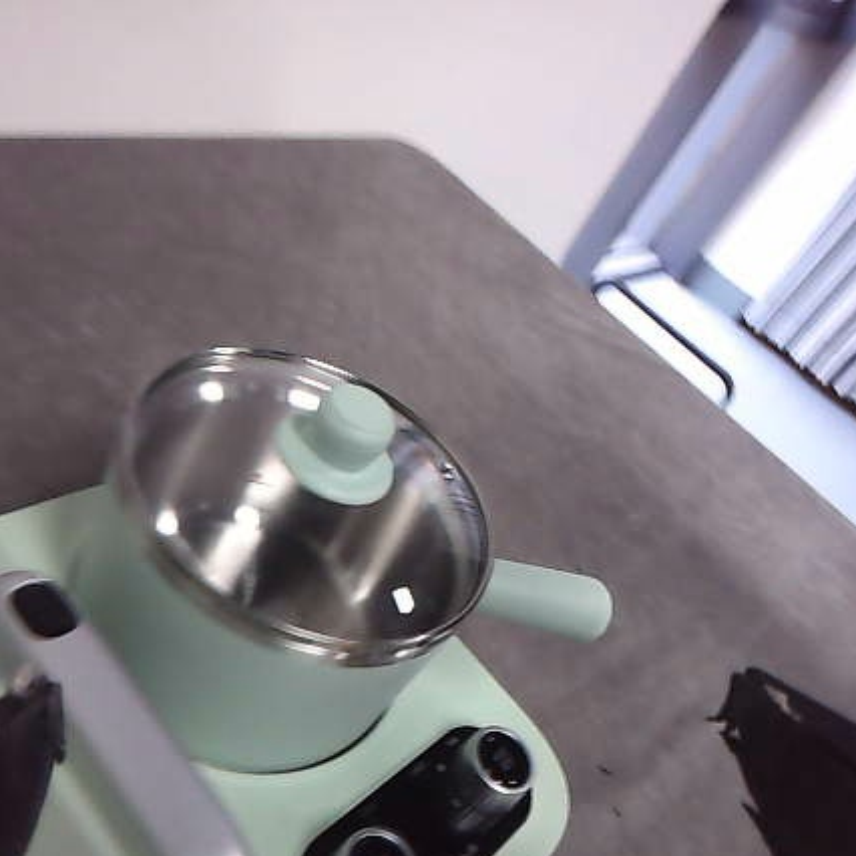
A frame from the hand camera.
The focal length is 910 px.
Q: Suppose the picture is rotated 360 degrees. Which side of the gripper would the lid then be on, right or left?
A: Left
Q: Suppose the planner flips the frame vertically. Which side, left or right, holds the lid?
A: Left
